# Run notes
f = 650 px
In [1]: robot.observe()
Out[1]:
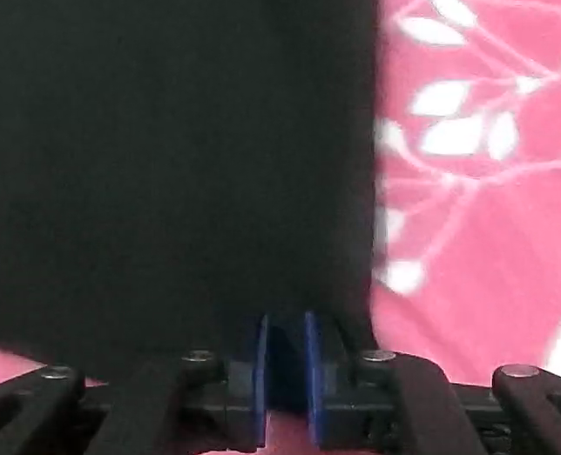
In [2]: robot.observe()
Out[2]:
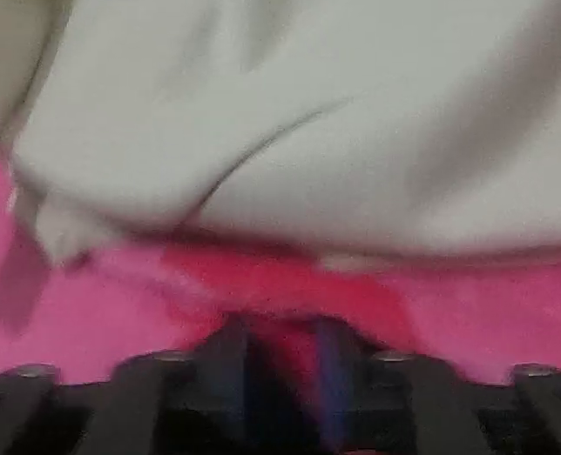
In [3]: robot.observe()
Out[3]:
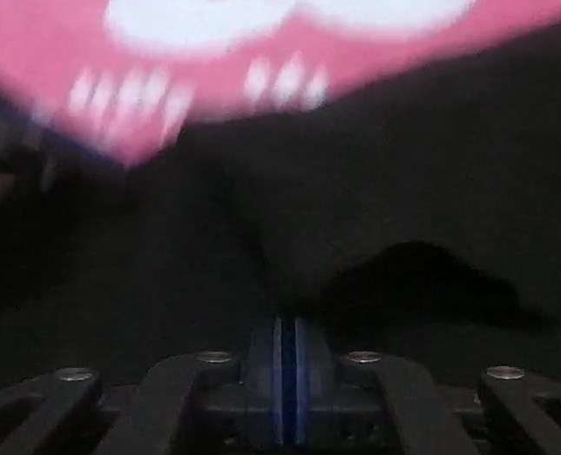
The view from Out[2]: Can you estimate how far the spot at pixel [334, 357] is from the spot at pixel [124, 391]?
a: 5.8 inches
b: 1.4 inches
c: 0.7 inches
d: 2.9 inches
b: 1.4 inches
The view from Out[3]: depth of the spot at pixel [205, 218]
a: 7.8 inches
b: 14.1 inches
a: 7.8 inches
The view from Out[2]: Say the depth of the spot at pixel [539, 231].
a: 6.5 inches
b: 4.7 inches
b: 4.7 inches
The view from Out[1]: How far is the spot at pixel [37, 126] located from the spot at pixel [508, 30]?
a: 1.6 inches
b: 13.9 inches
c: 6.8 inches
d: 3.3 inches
c: 6.8 inches
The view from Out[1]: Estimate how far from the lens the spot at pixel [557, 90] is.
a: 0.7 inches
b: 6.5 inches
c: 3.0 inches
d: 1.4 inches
b: 6.5 inches
